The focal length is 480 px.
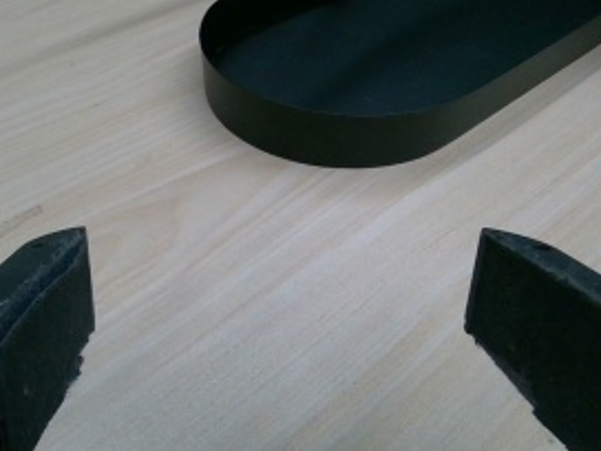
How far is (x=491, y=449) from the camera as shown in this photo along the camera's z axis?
6.24 inches

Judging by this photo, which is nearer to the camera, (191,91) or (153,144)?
(153,144)

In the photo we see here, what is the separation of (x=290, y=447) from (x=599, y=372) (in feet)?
0.345

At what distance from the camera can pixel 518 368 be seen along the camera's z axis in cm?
8.9

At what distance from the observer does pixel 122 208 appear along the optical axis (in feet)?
0.698

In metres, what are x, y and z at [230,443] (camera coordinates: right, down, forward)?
(-0.023, 0.070, 0.153)

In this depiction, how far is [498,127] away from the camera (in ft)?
0.863

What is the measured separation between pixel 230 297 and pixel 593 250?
0.150 metres

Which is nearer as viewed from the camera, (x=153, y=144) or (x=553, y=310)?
(x=553, y=310)

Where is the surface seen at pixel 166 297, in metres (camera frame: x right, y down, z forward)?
(-0.053, 0.028, 0.185)

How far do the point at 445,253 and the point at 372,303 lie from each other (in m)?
0.041

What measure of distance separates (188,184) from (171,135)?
3.9 centimetres

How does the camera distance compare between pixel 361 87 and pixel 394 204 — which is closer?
pixel 394 204

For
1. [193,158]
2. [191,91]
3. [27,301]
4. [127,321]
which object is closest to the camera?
[27,301]

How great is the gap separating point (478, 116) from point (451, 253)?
8.6cm

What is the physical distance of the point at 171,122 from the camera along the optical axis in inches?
10.02

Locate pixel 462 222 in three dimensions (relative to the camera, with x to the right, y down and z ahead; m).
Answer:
(0.069, -0.001, 0.219)

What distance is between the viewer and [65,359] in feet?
0.262

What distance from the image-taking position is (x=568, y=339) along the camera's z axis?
78 millimetres

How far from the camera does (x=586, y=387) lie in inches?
2.97

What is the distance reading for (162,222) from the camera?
209 millimetres

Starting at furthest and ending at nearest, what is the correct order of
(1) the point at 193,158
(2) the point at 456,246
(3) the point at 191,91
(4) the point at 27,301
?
(3) the point at 191,91 > (1) the point at 193,158 > (2) the point at 456,246 > (4) the point at 27,301

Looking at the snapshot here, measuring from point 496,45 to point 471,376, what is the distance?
22.1 centimetres
